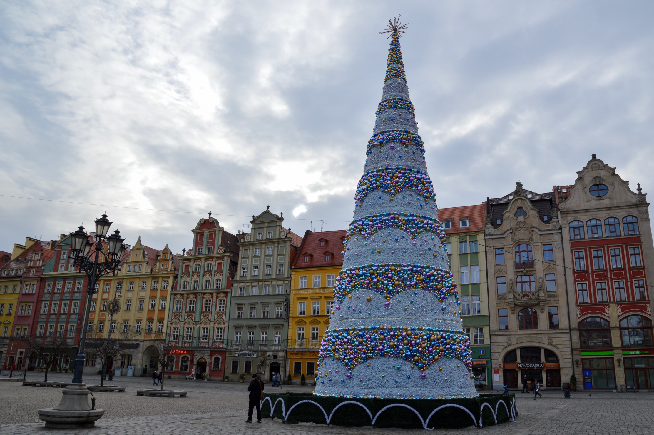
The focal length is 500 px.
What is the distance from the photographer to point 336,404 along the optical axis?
12938 millimetres

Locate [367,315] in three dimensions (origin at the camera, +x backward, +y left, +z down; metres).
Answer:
(-13.89, -1.13, 2.74)

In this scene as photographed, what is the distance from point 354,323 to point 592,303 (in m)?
31.2

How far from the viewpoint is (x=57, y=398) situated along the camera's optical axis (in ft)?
68.8

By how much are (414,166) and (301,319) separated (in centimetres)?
3341

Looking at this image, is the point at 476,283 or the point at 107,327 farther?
the point at 107,327

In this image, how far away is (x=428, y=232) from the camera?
1497 centimetres

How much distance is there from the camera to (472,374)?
14727 mm

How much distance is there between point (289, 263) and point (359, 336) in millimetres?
36142

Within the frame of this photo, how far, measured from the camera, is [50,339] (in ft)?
189

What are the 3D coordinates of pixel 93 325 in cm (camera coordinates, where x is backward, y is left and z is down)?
(-5675, 2670, 1239)

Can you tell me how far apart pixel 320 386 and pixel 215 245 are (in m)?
41.0

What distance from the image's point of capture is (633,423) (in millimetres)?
14266

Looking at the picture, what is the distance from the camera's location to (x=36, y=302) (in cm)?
6075

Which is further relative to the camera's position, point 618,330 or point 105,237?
point 618,330

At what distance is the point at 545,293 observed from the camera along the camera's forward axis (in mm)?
39062

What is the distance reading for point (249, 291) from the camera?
5009 cm

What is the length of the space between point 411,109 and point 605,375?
3085 cm

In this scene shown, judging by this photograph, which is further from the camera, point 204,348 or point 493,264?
point 204,348

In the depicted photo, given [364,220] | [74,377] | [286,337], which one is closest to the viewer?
[74,377]

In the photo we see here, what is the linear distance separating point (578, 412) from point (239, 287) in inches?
1459

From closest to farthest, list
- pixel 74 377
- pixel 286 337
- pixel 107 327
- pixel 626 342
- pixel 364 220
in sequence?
pixel 74 377
pixel 364 220
pixel 626 342
pixel 286 337
pixel 107 327

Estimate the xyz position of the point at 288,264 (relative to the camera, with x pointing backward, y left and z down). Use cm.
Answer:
(-4941, 384, 466)
